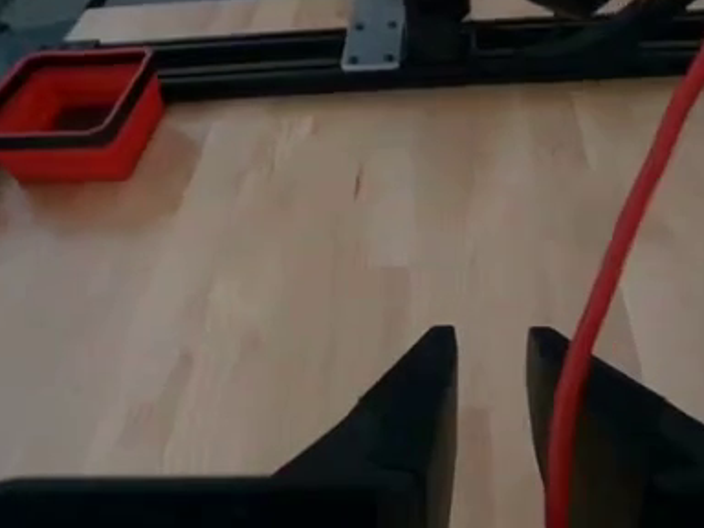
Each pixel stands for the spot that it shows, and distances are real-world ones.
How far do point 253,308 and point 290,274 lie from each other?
3.3 centimetres

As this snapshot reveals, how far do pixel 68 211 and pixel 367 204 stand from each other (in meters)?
0.225

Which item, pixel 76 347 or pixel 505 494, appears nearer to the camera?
pixel 505 494

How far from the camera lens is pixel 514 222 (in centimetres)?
39.1

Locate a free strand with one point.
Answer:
(638,193)

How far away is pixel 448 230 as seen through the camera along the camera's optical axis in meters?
0.398

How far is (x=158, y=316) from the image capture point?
394mm

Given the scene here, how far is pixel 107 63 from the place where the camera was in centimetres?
52.0

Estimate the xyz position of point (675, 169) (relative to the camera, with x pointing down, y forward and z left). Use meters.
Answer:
(-0.068, 0.396, -0.232)

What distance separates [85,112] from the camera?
1.770 feet

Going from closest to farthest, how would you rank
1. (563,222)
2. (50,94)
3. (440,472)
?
1. (440,472)
2. (563,222)
3. (50,94)

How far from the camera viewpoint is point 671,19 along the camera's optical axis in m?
0.472

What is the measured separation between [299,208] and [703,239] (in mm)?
276

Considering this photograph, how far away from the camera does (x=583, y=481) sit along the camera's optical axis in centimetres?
7.4

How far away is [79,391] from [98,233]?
0.129 metres

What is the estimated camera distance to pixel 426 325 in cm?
35.3

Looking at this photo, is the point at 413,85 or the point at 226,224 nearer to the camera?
the point at 226,224

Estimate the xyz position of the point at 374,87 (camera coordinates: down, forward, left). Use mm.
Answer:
(-151, 507, -21)
